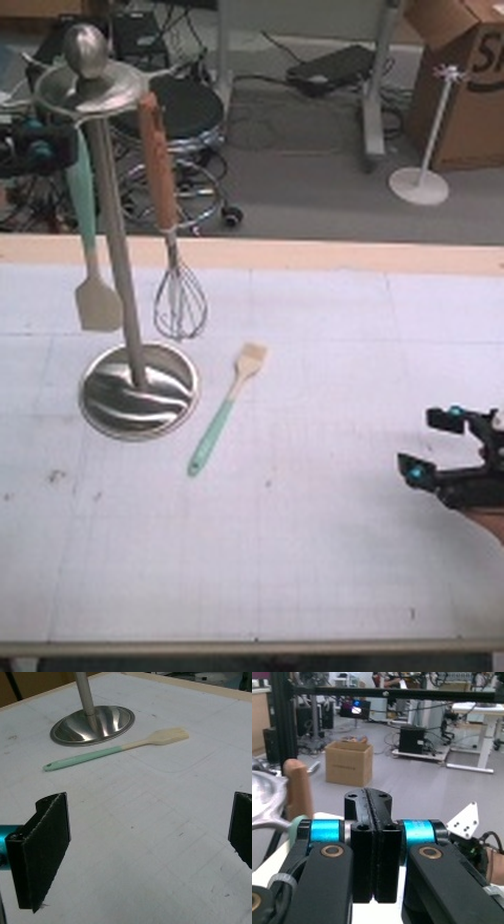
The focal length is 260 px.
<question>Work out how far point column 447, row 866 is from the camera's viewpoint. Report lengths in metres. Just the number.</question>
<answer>0.07</answer>
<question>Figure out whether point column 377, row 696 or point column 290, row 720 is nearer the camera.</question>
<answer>point column 377, row 696</answer>
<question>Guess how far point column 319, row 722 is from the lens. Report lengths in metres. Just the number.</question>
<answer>3.90</answer>
